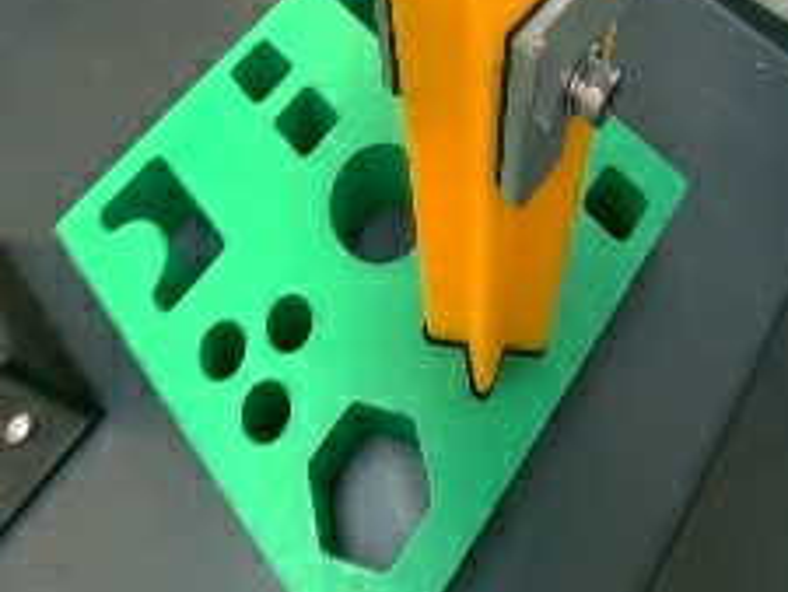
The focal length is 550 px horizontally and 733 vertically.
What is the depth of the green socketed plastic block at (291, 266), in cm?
25.5
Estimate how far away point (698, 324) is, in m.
0.298
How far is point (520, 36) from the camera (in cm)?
10.6
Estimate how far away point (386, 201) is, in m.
0.323
